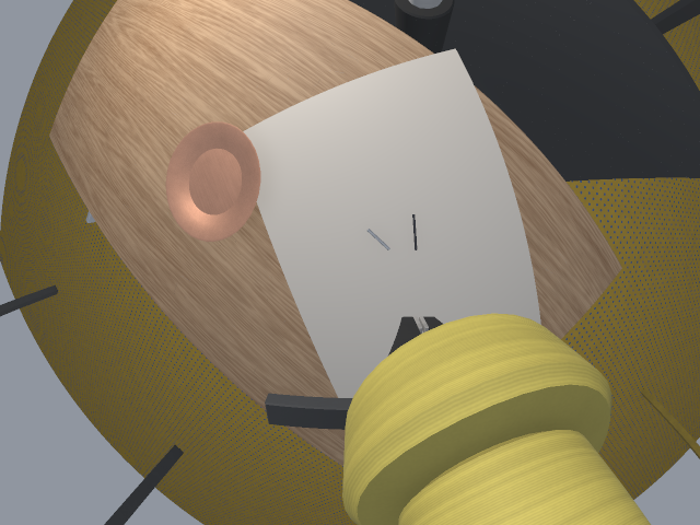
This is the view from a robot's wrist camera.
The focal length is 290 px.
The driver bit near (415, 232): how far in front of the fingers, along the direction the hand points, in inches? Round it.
The along-axis distance from the fingertips to the driver bit near (415, 232) works out to 9 in.
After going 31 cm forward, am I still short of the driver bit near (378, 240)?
Nope
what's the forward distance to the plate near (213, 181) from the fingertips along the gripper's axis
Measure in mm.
Along where the gripper points, the separation between its tips and the plate near (213, 181) is 286 mm.
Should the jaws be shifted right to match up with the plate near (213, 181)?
Nope
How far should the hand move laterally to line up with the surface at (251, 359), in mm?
The TCP must translate sideways to align with the surface at (251, 359), by 220 mm left.
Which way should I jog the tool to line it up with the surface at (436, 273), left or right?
With the gripper as reference, the surface at (436, 273) sits to the right.
